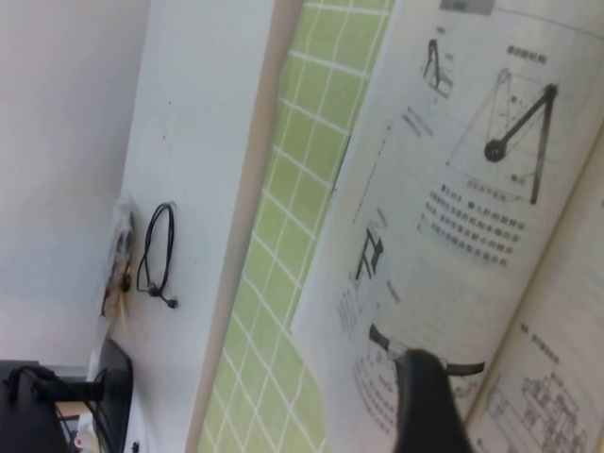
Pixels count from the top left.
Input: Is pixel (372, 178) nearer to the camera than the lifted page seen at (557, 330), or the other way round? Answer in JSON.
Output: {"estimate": "lifted page seen at (557, 330)"}
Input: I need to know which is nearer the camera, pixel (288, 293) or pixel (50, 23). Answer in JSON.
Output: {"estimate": "pixel (288, 293)"}
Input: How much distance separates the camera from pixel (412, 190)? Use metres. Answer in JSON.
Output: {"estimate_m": 0.298}
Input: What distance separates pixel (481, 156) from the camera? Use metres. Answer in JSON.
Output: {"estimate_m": 0.243}
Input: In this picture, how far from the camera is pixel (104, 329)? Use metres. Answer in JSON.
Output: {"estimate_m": 1.029}
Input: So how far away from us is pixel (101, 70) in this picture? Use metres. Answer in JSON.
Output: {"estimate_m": 1.001}
